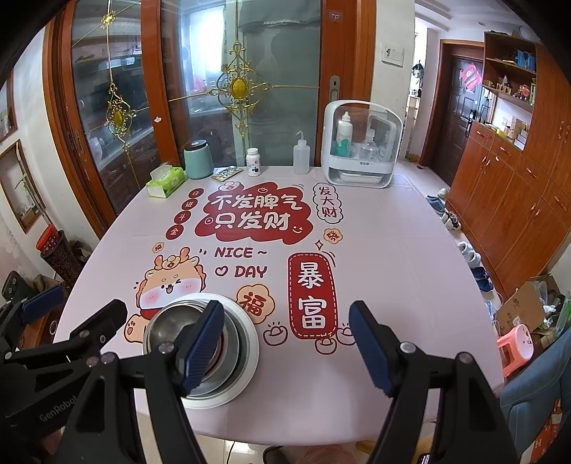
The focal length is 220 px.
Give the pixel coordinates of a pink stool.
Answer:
[516, 344]

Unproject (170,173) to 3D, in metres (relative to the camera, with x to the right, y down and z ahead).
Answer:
(-0.439, -0.273, 0.707)

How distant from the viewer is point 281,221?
593 mm

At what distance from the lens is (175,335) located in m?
0.28

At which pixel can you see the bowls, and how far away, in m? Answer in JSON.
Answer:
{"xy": [171, 321], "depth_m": 0.293}

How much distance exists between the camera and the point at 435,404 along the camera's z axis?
247mm

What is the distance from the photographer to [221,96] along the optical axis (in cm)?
65.8

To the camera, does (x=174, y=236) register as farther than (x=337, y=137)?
No

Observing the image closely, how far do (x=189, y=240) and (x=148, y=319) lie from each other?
23.9cm

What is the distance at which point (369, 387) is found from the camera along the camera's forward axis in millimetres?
295

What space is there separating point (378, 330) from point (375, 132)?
0.72m

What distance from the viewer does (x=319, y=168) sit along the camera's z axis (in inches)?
32.84

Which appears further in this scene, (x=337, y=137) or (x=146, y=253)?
(x=337, y=137)

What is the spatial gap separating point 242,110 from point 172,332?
77.3cm

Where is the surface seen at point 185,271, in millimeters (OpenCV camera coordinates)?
(-237, 60, 469)

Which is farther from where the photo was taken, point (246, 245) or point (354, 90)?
point (354, 90)

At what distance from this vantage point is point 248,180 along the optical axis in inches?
29.85

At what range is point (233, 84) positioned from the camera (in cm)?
62.2

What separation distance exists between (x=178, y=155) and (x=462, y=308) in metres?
1.14
